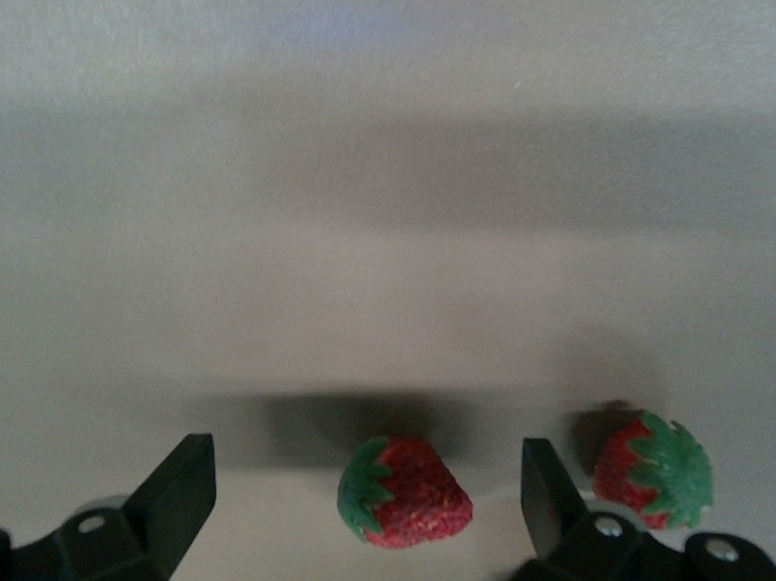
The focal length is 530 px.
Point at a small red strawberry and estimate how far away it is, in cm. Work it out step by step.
Pixel: (402, 499)
Opposite edges: (338, 493), (464, 493)
Span in pixels = 464 - 338 = 126 px
Real span ≈ 3.7 cm
Distance from the camera = focal length * real span / span in pixels = 530 * 3.7 / 126 = 15.6 cm
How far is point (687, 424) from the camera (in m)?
0.168
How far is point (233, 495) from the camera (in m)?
0.174
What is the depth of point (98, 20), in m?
0.131
